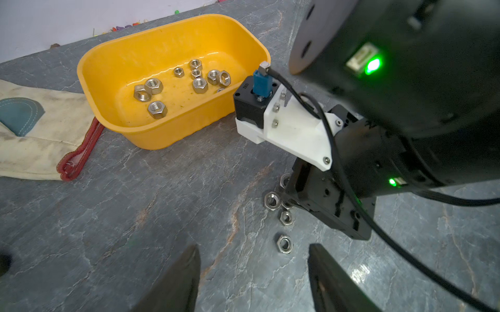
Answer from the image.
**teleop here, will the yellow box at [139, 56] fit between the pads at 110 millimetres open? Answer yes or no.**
no

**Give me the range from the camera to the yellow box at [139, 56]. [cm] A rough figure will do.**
approximately 28 centimetres

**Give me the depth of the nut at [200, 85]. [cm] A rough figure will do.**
approximately 31 centimetres

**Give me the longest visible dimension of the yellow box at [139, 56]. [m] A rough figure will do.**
approximately 0.25 metres

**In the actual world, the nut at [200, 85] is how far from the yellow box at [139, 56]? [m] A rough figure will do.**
approximately 0.10 metres

